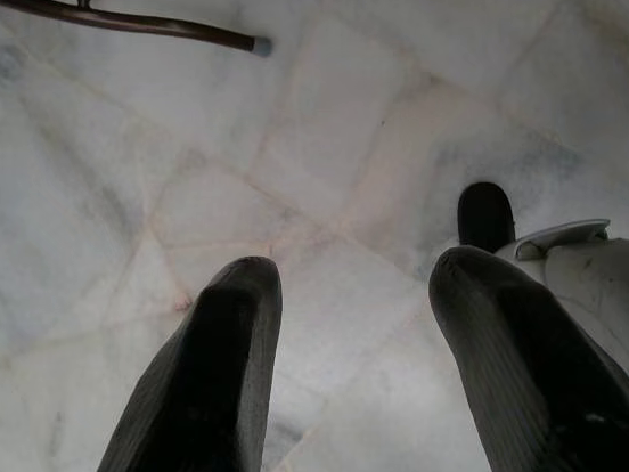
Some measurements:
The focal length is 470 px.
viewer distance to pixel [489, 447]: 76 mm
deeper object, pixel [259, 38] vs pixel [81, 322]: Pixel [81, 322]
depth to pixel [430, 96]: 639 mm
